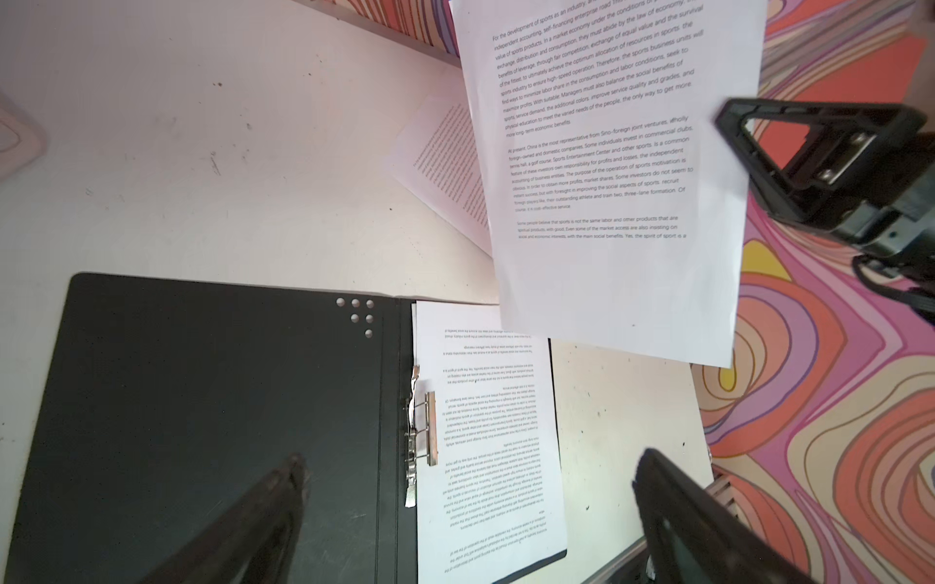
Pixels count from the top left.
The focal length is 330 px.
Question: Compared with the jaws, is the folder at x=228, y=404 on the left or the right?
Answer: Left

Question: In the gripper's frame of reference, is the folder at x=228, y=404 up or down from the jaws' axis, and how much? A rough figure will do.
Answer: 12 centimeters down

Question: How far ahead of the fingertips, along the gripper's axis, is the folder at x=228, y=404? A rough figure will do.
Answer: About 15 centimeters

